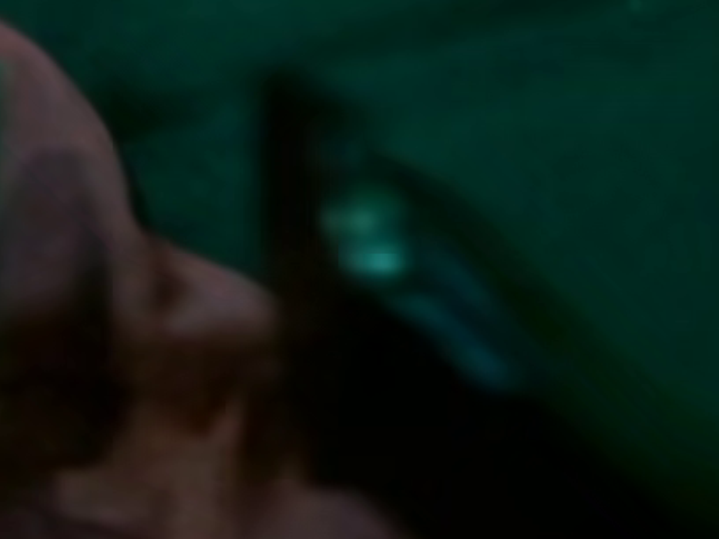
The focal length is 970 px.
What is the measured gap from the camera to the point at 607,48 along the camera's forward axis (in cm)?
17.7

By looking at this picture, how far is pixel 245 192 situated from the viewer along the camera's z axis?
0.162 metres

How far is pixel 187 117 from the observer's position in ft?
0.527

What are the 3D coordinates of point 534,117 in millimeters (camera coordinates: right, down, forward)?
(28, -26, 174)

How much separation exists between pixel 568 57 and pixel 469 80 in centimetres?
1.7

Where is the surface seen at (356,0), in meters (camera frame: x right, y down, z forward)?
(-0.001, -0.046, 0.168)

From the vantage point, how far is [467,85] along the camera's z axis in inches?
6.75

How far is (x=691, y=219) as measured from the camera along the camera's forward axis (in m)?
0.179

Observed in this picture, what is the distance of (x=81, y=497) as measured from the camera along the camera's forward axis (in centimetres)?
13.7

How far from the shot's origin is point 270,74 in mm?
164

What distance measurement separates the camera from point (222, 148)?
161 millimetres

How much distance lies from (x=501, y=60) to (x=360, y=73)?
0.024 metres

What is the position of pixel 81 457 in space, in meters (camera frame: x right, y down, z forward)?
(-0.040, 0.027, 0.137)

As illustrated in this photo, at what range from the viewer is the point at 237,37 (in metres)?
0.163
